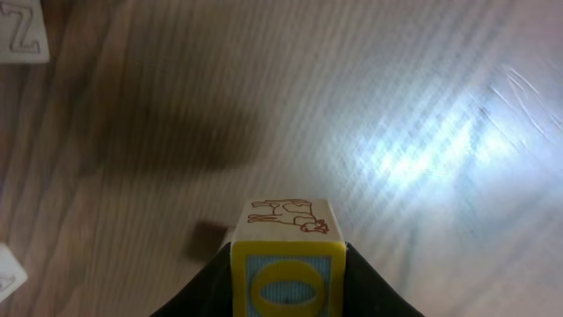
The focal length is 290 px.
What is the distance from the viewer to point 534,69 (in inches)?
5.66

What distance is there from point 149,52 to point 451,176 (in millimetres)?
175

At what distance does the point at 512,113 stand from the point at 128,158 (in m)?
0.208

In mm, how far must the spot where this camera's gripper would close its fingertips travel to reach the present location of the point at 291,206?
18

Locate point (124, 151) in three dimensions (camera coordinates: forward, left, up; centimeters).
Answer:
(15.5, 8.7, 0.4)

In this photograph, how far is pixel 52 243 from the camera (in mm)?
172

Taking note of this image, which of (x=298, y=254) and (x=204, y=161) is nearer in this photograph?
(x=298, y=254)

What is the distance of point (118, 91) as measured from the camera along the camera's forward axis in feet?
0.475

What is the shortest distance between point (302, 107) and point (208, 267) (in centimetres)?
9.6

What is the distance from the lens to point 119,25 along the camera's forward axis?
0.444 feet

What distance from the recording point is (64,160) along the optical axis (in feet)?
0.510

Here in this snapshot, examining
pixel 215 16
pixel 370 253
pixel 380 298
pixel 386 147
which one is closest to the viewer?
pixel 380 298

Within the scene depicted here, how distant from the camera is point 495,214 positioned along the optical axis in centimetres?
17.0

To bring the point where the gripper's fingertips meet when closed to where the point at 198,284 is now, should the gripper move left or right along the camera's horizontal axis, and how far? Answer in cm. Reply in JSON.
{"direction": "left", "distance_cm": 1.9}

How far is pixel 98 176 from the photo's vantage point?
6.25 inches

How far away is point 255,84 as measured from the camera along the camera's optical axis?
0.475 feet

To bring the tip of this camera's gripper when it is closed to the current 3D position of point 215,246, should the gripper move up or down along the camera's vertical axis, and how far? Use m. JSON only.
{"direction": "down", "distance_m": 0.019}

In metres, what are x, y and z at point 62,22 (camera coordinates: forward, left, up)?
(0.134, 0.105, 0.065)

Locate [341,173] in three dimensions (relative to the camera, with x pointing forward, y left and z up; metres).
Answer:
(0.160, -0.032, -0.008)

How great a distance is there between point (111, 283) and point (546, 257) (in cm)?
27.8

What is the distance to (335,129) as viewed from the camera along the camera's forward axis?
152 millimetres

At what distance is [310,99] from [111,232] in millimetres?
141

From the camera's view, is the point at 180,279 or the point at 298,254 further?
the point at 180,279

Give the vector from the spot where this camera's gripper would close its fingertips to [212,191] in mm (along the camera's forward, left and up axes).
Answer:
(67, 40, 15)

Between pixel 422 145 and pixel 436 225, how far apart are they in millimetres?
53

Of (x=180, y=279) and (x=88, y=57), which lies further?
(x=180, y=279)

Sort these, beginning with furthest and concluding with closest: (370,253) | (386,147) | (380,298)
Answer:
(370,253) > (386,147) > (380,298)
